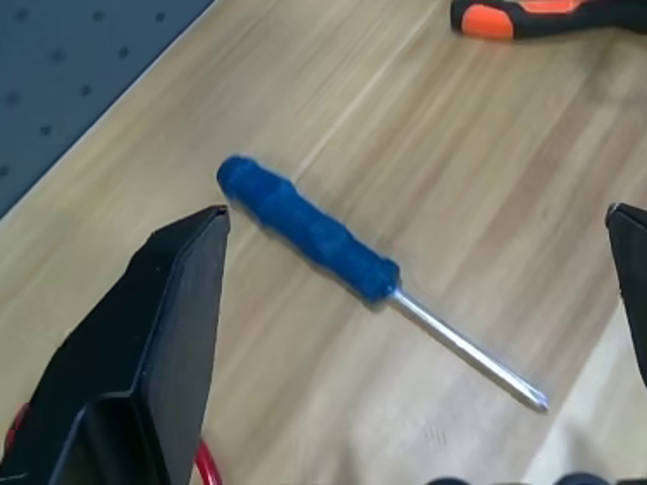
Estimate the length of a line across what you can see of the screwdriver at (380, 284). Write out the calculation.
Actual span ≈ 15.4 cm
Endpoints: (224, 164), (544, 411)
Span in the image = √((544 − 224)² + (411 − 164)²) = 404 px
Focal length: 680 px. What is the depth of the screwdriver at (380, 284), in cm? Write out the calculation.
Depth = focal length × actual span / span in the image = 680 × 15.4 / 404 = 25.9 cm
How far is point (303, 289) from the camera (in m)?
0.271
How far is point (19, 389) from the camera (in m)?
0.261
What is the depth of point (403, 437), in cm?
24.4
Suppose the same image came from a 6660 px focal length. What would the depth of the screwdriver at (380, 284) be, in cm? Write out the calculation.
Depth = focal length × actual span / span in the image = 6660 × 15.4 / 404 = 253.9 cm
